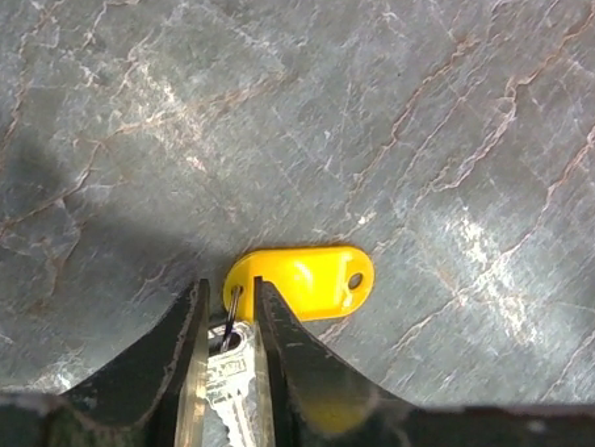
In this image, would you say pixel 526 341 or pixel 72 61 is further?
pixel 526 341

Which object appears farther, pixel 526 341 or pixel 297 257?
pixel 526 341

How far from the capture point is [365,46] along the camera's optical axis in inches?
6.21

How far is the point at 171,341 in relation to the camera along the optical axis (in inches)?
3.94

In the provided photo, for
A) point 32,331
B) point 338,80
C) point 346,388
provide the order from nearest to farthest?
point 346,388 < point 32,331 < point 338,80

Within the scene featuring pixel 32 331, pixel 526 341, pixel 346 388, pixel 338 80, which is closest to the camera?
pixel 346 388

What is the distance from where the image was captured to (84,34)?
12.2 cm

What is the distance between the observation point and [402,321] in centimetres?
19.1

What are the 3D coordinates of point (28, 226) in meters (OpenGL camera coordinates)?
(-0.063, -0.001, -0.126)

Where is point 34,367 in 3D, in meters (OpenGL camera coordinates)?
(-0.066, -0.036, -0.135)

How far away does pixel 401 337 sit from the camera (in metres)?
0.192

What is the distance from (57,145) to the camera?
0.410ft

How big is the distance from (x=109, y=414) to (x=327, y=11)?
11.8cm

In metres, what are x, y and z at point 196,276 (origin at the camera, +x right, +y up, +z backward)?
(-0.027, -0.014, -0.151)

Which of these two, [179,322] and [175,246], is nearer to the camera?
[179,322]

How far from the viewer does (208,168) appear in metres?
0.144

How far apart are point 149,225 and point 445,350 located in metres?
0.118

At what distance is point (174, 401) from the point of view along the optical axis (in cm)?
7.4

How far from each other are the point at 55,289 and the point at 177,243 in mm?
32

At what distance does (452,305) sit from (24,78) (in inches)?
5.94

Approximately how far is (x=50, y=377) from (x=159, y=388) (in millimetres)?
74

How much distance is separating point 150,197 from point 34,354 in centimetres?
4.8

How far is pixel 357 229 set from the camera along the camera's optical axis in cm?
17.2
